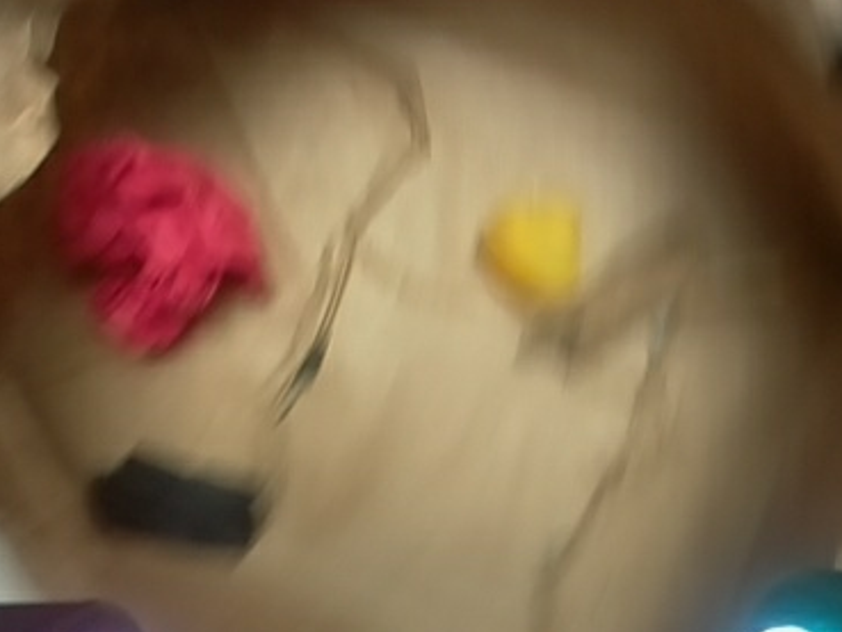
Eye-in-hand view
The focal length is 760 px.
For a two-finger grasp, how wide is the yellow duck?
It measures about 1.3 inches.
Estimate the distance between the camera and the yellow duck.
9.9 inches, roughly.
